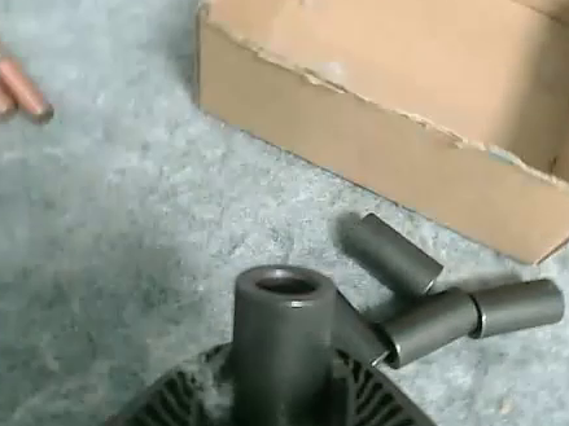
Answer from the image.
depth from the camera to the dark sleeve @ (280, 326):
99mm
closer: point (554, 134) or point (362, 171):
point (362, 171)
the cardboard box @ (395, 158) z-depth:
211mm
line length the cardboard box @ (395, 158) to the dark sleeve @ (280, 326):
126mm
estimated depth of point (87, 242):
211mm
